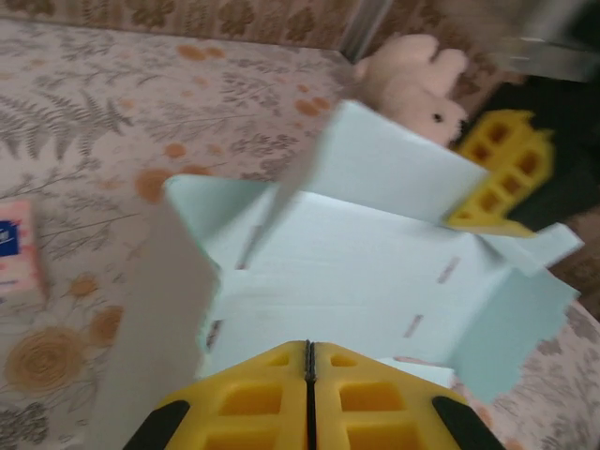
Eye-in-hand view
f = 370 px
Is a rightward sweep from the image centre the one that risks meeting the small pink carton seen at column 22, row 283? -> No.
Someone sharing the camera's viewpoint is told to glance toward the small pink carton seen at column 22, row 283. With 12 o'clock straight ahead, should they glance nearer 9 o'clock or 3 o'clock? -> 9 o'clock.
